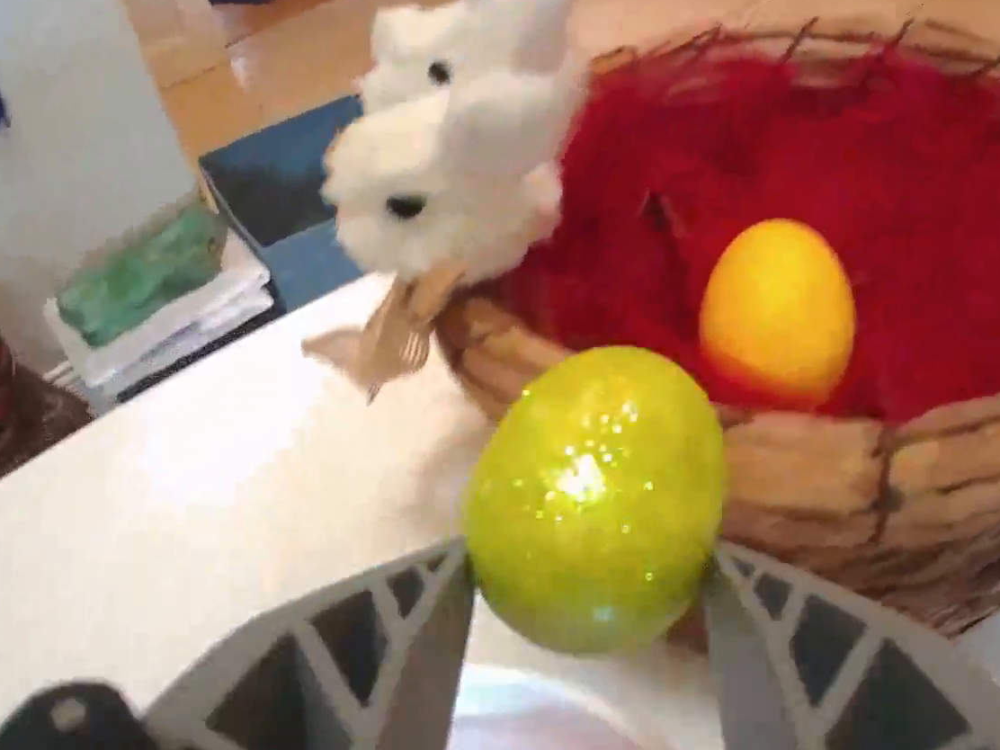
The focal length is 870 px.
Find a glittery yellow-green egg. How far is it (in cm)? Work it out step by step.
Position in the image: (593, 503)
Opposite edges: (538, 643), (661, 356)
Span in pixels = √((661 - 538)² + (643 - 356)²) = 312 px
Actual span ≈ 4.4 cm
Distance = focal length · actual span / span in pixels = 870 · 4.4 / 312 = 12.3 cm
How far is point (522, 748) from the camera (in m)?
0.225
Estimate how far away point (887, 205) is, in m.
0.281
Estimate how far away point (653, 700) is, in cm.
26.7
